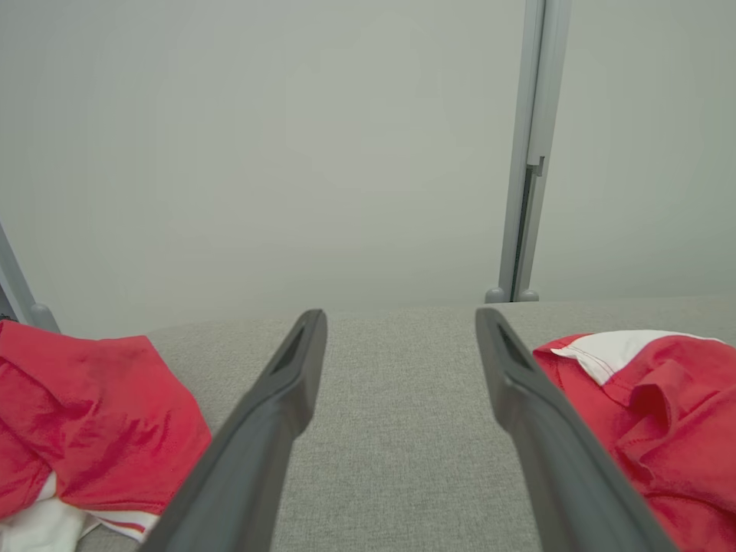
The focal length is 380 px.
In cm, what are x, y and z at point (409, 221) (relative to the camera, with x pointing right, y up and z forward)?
(8.3, 10.6, 72.6)

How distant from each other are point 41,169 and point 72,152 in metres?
0.074

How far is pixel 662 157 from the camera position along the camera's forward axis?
2.059ft

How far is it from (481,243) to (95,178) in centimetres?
72.6

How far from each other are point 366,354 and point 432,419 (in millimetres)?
111

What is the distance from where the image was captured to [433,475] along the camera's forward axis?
9.11 inches

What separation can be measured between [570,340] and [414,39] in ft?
1.801

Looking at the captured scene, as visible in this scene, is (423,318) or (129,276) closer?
(423,318)

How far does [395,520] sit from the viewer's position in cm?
20.9

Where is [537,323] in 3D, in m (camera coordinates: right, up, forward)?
(0.188, -0.052, 0.399)

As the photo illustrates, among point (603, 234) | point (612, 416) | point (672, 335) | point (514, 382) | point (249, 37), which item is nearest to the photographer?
point (514, 382)

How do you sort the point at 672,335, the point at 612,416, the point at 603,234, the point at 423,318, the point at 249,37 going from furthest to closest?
1. the point at 603,234
2. the point at 249,37
3. the point at 423,318
4. the point at 672,335
5. the point at 612,416

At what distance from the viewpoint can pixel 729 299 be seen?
43.0 centimetres

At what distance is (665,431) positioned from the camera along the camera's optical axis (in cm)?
18.7

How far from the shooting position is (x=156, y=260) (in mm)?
791

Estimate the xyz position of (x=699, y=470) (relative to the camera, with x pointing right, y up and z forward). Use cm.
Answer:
(17.7, -10.4, 17.3)

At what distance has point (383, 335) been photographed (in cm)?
40.6

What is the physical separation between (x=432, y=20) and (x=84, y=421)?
2.180 ft

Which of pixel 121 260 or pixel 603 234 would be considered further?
pixel 121 260

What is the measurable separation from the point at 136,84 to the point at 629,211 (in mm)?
900

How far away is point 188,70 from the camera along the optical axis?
64.7cm

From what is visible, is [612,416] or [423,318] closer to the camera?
[612,416]

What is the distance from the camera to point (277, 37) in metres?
0.619
